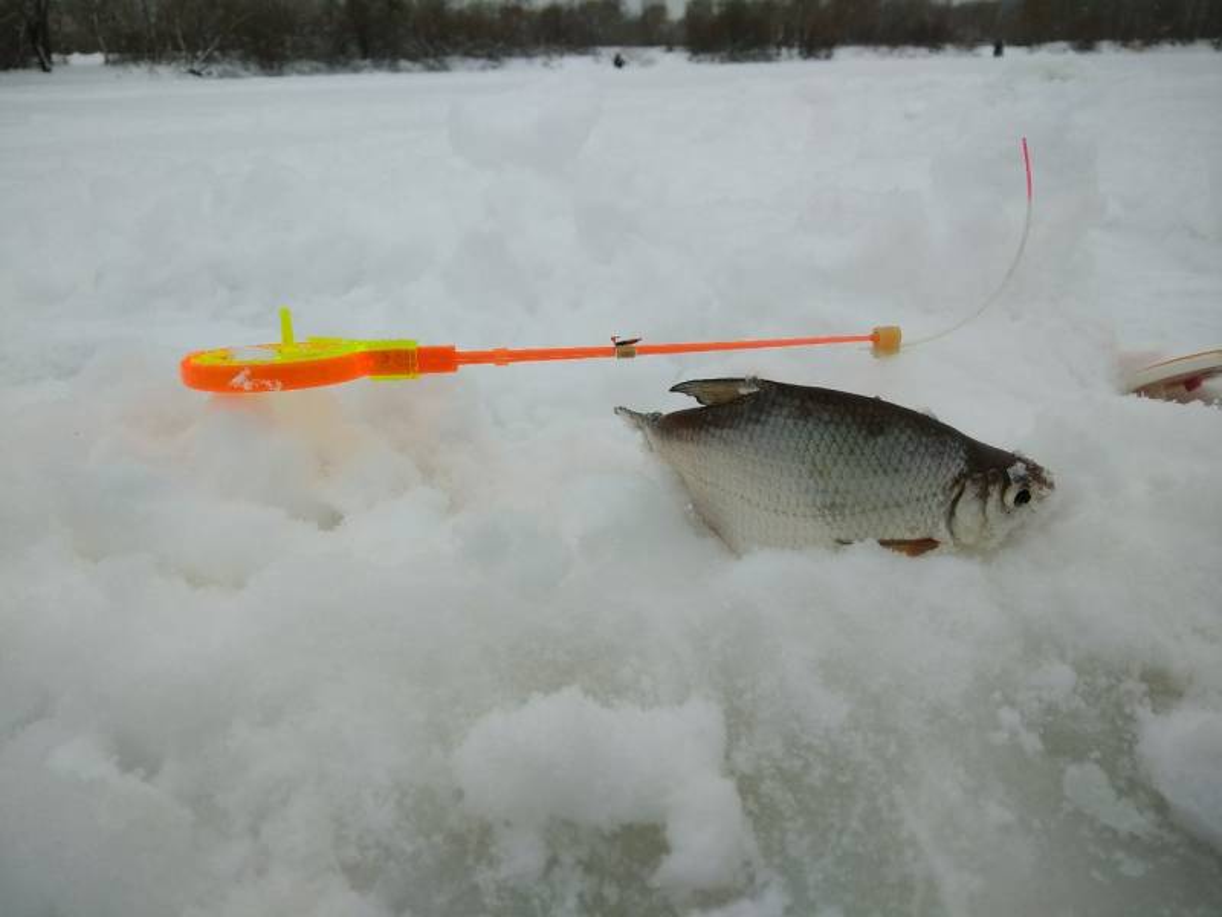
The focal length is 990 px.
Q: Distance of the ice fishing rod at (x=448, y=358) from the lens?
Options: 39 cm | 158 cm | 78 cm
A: 39 cm
